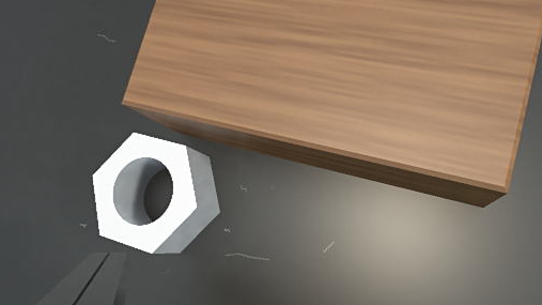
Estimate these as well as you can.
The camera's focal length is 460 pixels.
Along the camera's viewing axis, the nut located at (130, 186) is 5.8 inches out.
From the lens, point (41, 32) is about 7.2 inches away.
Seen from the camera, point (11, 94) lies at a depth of 7.1 inches.
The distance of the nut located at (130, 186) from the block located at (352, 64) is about 3.2 inches.
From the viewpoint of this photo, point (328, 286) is 5.2 inches away.
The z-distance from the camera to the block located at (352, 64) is 4.1 inches.
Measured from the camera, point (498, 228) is 4.8 inches away.
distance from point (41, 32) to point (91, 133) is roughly 2.0 inches
